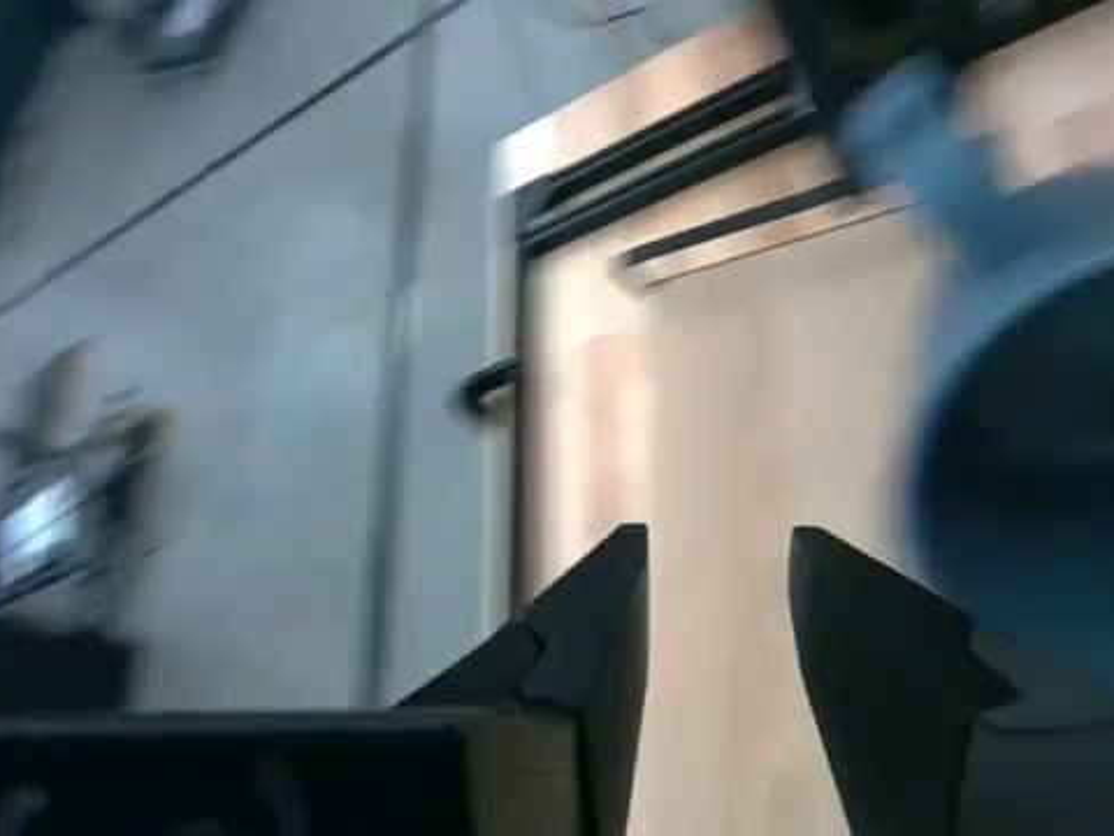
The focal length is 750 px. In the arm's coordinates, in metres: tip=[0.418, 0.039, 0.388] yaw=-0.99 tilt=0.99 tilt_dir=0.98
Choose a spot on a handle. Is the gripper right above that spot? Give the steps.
Handle: pixel (901, 147)
Spot straight below the gripper: (992, 740)
Error right in the picture ≈ 0.038 m, ignoring height (the point only appears left of the landing spot because of the viewpoint)
Error up in the picture ≈ 0.060 m
Picture right, in the arm's axes = (cos(yaw), sin(yaw)) = (cos(-0.99), sin(-0.99)) = (0.549, -0.836)
Picture up, in the arm's axes = (-sin(yaw), cos(yaw)) = (0.836, 0.549)
Move = error right × picture right + error up × picture up = 0.038 × (0.549, -0.836) + 0.060 × (0.836, 0.549) = (0.071, 0.001) m
Goal = tip + move = (0.418, 0.039) + (0.071, 0.001) = (0.489, 0.040) m
Distance to move = √(0.071² + 0.001²) = 0.071 m
Lined up (within 0.02 m)? 0.071 ≥ 0.02, so no
